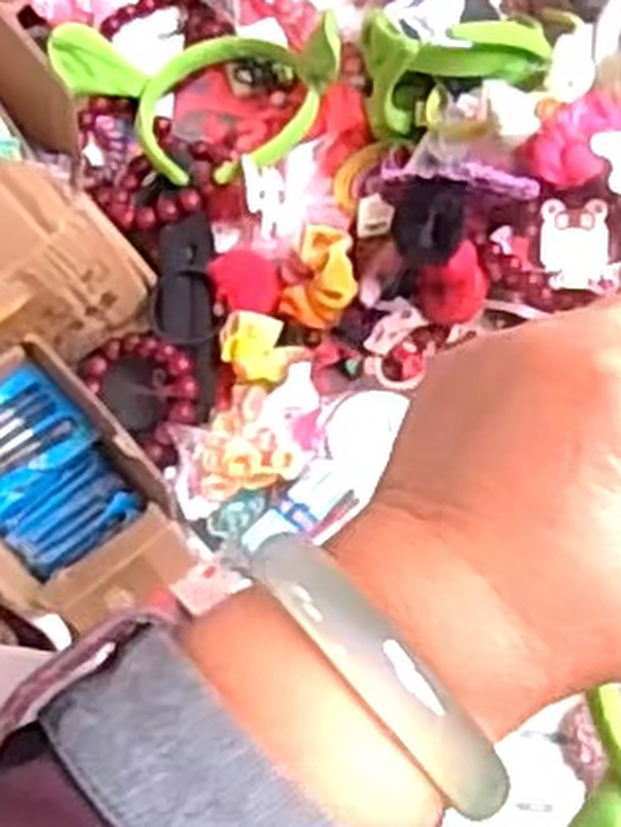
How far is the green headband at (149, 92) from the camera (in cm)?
84.5
